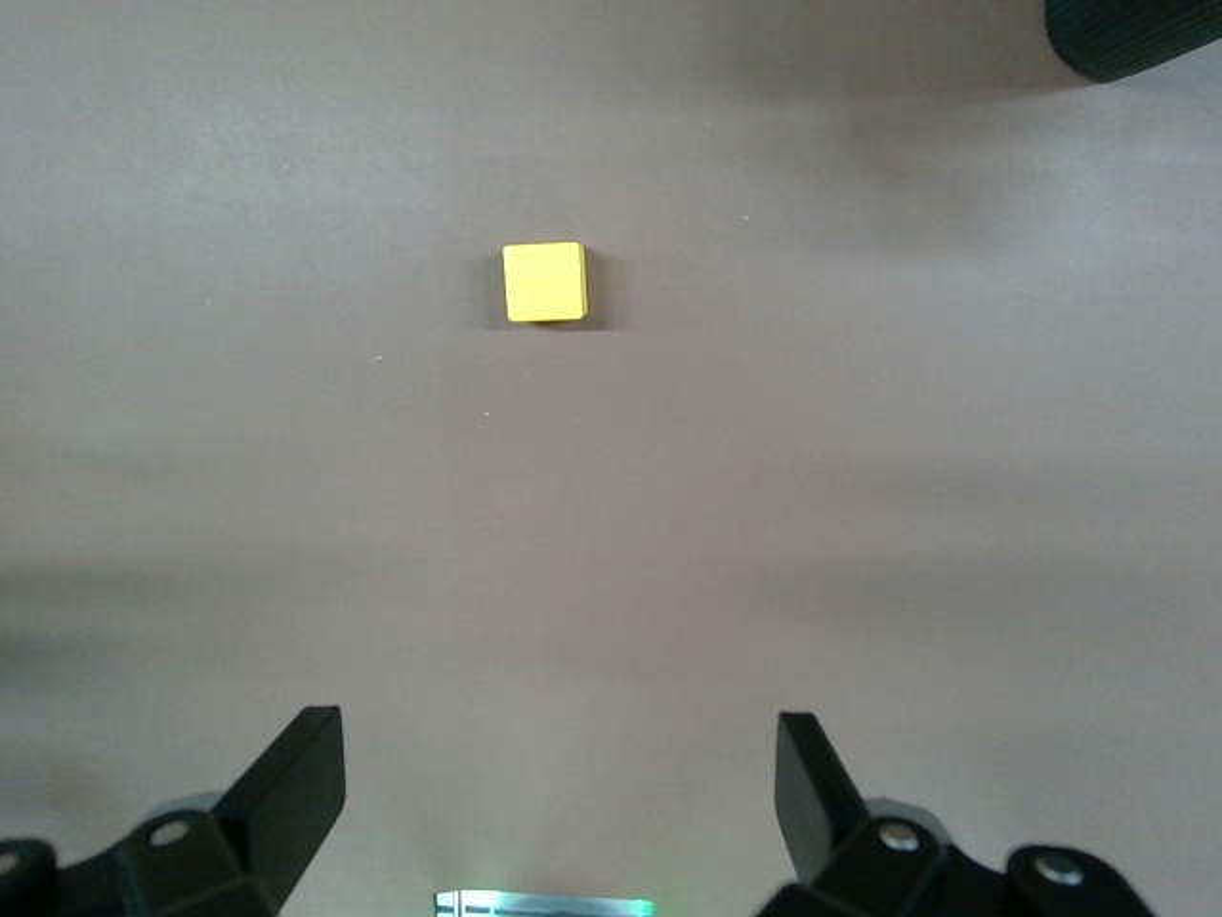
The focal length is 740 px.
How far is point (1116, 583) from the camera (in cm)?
56.3
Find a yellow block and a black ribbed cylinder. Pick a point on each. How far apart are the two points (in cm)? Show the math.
Yellow block: pixel (545, 276), depth ≈ 47.9 cm
Black ribbed cylinder: pixel (1110, 39), depth ≈ 42.8 cm
Difference in the image plane ≈ 35.8 cm
Depth difference = 47.9 − 42.8 = 5.1 cm
Distance = √(difference in the image plane² + depth difference²) = √(35.8² + 5.1²) = 36.2 cm
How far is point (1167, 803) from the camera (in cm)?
60.3
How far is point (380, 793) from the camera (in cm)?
63.4
